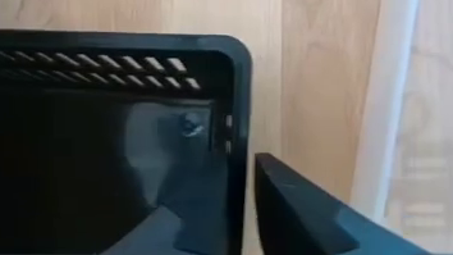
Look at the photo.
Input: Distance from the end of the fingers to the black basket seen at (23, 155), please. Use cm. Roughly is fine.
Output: 10 cm
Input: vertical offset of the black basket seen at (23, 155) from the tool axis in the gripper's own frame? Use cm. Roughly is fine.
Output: down by 2 cm
